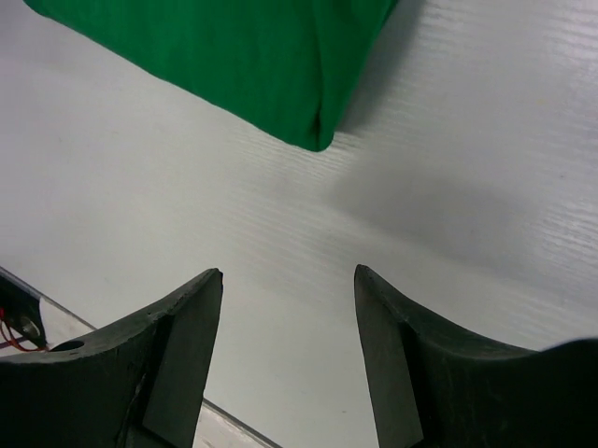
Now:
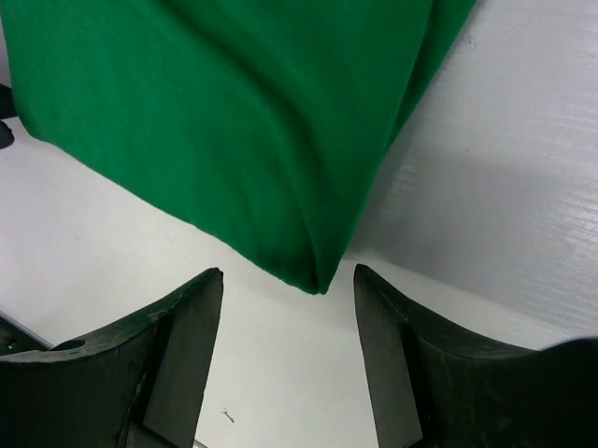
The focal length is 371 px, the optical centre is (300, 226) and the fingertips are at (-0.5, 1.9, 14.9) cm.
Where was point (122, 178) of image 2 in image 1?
[123, 41]
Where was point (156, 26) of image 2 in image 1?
out of view
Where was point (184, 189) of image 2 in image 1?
[189, 41]
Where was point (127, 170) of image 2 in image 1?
[129, 27]
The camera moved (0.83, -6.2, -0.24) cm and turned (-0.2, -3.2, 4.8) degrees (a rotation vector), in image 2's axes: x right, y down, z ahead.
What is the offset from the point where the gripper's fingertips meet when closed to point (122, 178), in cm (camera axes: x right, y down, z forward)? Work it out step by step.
Match in image 1: (123, 41)
Lens distortion: small
With the camera's turn undone = (123, 41) rotated by (0.2, 3.2, -4.8) degrees = (133, 58)
Shift in y = 58 - 178 = -120 px
Pixels from centre = 58 - 226 = -168 px
Depth = (focal length · move down - pixels from centre · move ahead) / shift = (371 · (-6.2) - (-168) · (-0.24)) / (-120) = (-2300.2 - 40.32) / (-120) = -2340.52 / (-120) = 19.5 cm
Right of the camera = (x - centre x) · depth / focal length = (122 - 300) · 19.5 / 371 = -9.4 cm
Down from the camera = (y - centre y) · depth / focal length = (178 - 226) · 19.5 / 371 = -2.5 cm
From the fingertips = (right, down, depth) - fingertips = (-9.4, -2.5, 19.5) - (-0.5, 1.9, 14.9) = (-8.9, -4.4, 4.6) cm
Between the fingers? no
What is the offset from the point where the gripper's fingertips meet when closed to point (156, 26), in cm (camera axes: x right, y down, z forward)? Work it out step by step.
Match in image 1: out of view, so can't triangulate
Estimated depth ≈ 13.4 cm
Right of the camera = (x - centre x) · depth / focal length = (156 - 300) · 13.4 / 371 = -5.2 cm
Down from the camera = (y - centre y) · depth / focal length = (26 - 226) · 13.4 / 371 = -7.2 cm
From the fingertips = (right, down, depth) - fingertips = (-5.2, -7.2, 13.4) - (-0.5, 1.9, 14.9) = (-4.7, -9.1, -1.5) cm
Between the fingers? no
